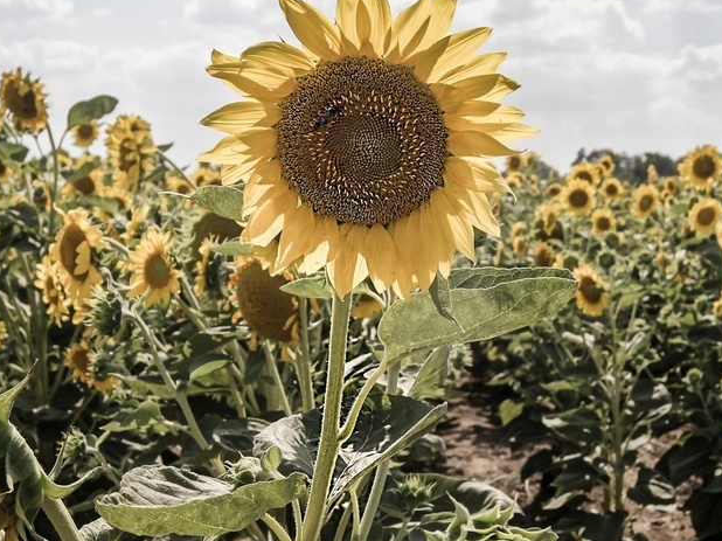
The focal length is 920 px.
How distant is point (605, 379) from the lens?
3.47 meters

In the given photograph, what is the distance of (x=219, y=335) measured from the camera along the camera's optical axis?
2.07 metres

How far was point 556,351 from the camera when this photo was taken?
449 centimetres

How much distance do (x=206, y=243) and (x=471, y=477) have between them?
2.31 m

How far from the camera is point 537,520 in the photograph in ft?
12.8

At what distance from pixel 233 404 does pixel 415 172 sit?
1539 mm

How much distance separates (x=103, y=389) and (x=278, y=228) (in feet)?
6.17

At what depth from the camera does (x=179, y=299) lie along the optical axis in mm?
2297

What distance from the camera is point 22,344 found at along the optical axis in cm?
387

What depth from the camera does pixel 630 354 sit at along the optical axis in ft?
11.4

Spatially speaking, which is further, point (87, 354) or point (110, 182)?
point (110, 182)

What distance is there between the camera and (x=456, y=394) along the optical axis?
2638 millimetres

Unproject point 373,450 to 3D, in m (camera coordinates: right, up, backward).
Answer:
(0.02, -0.23, -1.18)

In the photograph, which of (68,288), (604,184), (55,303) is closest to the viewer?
(68,288)

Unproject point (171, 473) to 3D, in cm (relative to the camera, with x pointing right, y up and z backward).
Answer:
(-23, -25, -111)

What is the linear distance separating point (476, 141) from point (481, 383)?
5.58m

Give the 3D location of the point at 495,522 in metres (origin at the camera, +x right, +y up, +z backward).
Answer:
(0.17, -0.32, -1.16)

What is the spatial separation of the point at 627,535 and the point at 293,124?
298 cm

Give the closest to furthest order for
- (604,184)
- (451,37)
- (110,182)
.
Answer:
(451,37), (110,182), (604,184)

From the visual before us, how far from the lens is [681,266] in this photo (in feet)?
16.0

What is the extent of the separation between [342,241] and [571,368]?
279 cm

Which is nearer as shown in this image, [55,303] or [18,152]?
[55,303]

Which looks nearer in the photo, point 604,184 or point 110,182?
point 110,182
